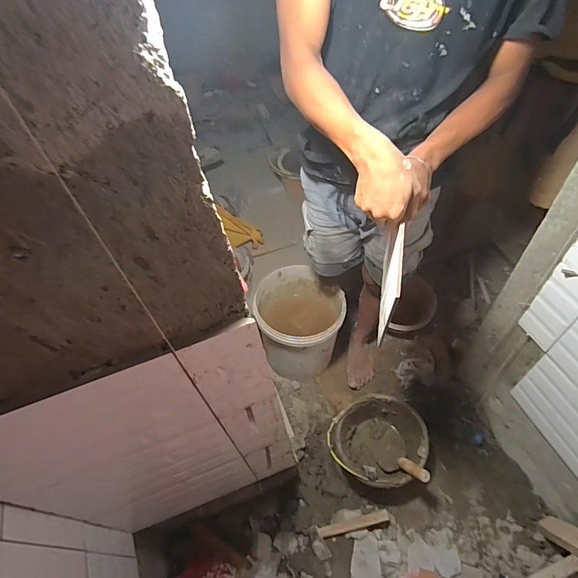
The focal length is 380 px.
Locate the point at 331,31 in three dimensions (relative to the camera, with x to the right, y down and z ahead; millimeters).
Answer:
(72, -437, 640)

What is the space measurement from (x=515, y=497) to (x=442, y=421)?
12.39 inches

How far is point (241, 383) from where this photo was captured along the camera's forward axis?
24.52 inches

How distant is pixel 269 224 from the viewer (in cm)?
220.0

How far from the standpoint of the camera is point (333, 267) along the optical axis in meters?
1.161

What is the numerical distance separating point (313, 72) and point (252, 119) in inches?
84.79

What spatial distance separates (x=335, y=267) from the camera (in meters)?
1.159

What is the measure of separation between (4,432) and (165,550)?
89.4cm

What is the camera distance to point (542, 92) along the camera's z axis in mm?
1149

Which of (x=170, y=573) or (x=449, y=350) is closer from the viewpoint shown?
(x=170, y=573)

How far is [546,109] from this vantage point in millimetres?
1167

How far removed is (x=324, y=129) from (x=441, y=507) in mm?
1284

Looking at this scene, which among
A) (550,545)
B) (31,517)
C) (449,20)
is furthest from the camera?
(550,545)

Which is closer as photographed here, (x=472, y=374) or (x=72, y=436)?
(x=72, y=436)

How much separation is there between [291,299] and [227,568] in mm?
911

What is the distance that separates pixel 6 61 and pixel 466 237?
1888mm

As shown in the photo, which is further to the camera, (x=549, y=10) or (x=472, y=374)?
(x=472, y=374)

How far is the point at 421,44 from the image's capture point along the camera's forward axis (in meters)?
0.631

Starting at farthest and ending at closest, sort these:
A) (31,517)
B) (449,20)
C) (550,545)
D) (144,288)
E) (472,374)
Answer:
(472,374) > (550,545) > (31,517) > (449,20) > (144,288)

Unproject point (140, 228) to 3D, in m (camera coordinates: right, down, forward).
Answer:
(-0.143, -0.058, 0.362)

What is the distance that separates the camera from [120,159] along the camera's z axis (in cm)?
30.7

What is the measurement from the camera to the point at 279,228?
219.4 cm

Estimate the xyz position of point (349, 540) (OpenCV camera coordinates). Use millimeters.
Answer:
(202, 838, 1254)
